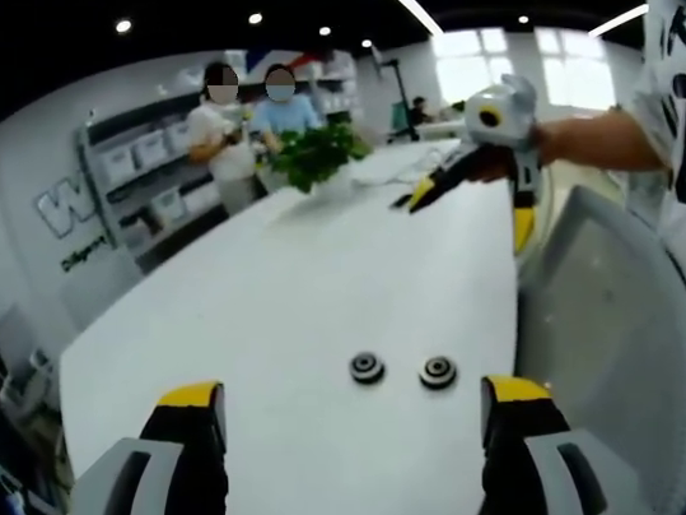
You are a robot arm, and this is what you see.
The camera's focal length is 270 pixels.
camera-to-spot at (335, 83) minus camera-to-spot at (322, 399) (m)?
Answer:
Along the optical axis, the spot at (335, 83) is offset behind the spot at (322, 399) by 3.46 metres.
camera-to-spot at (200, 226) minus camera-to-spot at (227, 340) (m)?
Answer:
Along the optical axis, the spot at (200, 226) is offset behind the spot at (227, 340) by 2.17 metres.
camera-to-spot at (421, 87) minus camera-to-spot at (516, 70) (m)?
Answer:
Along the optical axis, the spot at (421, 87) is offset behind the spot at (516, 70) by 1.15 metres.
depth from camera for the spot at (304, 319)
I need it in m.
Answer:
Looking through the camera, the spot at (304, 319) is about 0.45 metres away.
